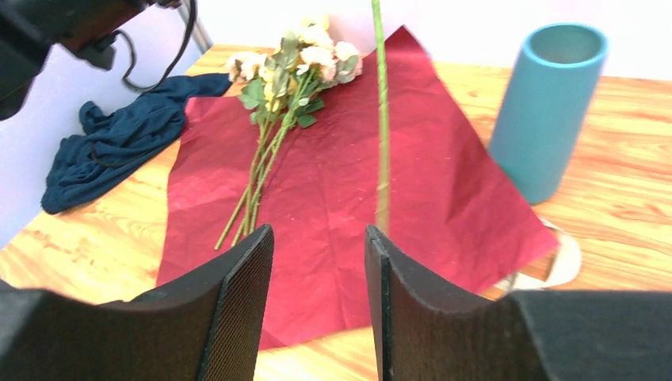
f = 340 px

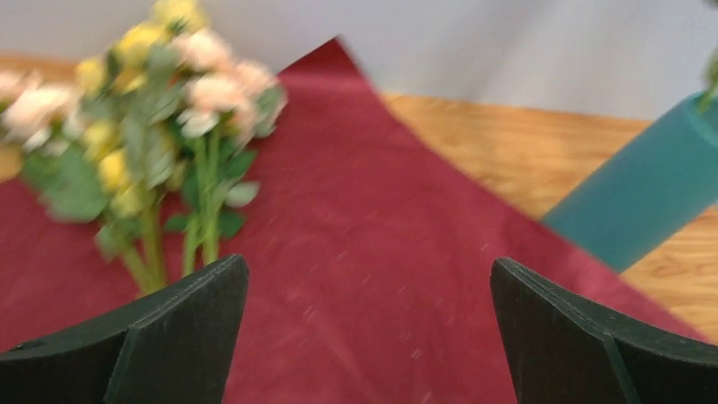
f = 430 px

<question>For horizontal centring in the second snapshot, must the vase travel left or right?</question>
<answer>Left</answer>
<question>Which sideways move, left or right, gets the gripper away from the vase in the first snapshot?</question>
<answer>Left</answer>
